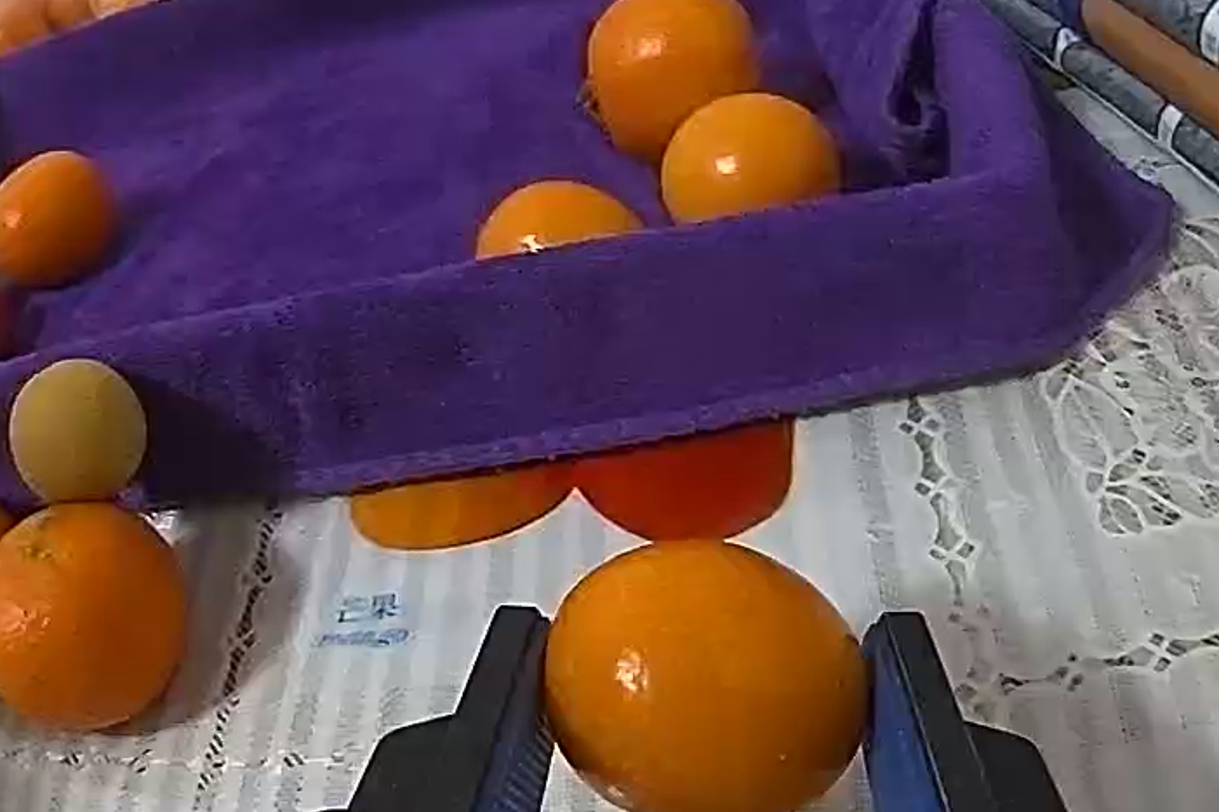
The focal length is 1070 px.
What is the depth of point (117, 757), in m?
0.156
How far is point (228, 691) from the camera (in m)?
0.164
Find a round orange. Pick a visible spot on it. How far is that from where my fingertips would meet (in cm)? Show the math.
Where the fingertips would meet: pixel (716, 660), depth ≈ 12.9 cm
Round orange: pixel (703, 678), depth ≈ 10.2 cm
Forward = object depth - fingertip depth = 10.2 - 12.9 = -2.7 cm
Right of the fingertips ≈ -0.2 cm
Down from the fingertips ≈ -0.6 cm
Total distance = √(forward² + right² + down²) = √((-2.7)² + (-0.2)² + (-0.6)²) = 2.8 cm
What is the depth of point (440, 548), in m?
0.182
